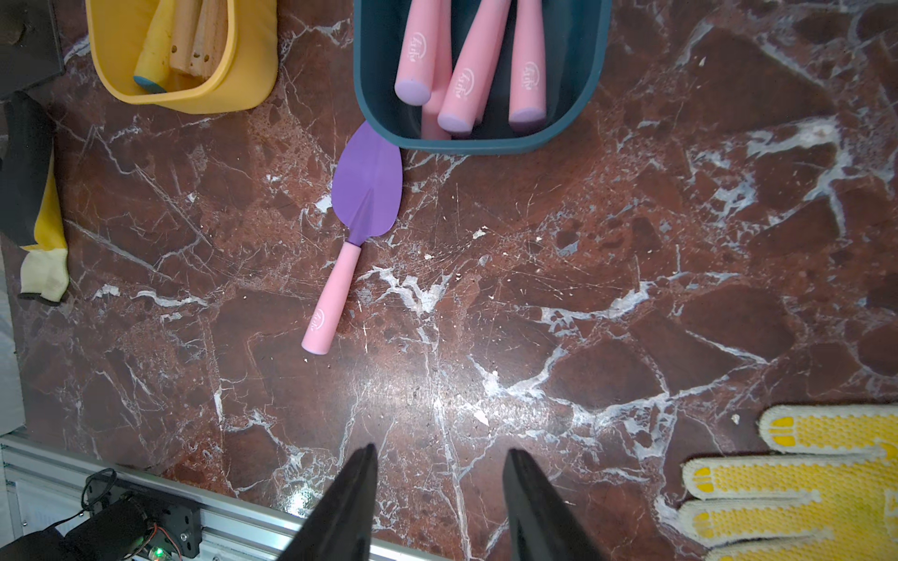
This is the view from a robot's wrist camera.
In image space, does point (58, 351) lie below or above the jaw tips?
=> above
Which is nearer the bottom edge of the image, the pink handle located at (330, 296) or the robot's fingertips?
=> the robot's fingertips
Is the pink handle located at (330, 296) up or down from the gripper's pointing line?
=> down
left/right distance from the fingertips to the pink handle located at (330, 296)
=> 10.4 centimeters to the left
